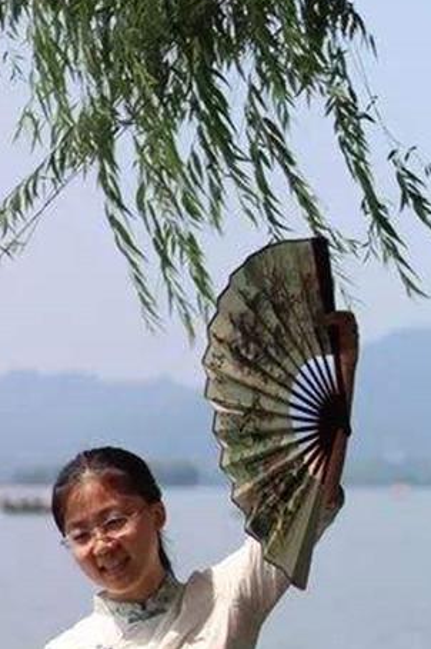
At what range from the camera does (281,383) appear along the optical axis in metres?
3.23

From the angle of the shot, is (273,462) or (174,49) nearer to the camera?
(273,462)

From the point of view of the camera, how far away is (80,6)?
3.85m

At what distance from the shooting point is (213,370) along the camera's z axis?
3.29 meters

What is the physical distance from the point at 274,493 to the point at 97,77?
0.85 metres

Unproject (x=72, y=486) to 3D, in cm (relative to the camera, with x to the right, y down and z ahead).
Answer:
(-16, 18, 316)

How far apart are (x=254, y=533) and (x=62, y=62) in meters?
0.94

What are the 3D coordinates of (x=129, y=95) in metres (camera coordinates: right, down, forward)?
(-0.12, -0.31, 3.81)

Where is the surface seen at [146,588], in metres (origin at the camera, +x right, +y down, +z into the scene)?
(-0.08, 0.29, 3.15)

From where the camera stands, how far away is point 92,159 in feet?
12.6

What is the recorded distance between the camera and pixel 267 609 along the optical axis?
3168 mm

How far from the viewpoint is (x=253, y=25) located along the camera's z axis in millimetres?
3792

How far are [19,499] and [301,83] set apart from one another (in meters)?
41.1

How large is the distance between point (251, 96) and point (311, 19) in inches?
5.4

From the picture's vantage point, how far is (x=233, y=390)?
3.28m

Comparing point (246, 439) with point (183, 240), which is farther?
point (183, 240)

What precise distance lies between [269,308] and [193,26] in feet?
2.23

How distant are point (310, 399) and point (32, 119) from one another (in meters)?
0.86

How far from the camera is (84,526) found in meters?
3.14

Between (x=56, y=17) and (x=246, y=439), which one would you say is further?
(x=56, y=17)

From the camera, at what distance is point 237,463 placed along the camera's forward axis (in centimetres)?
325
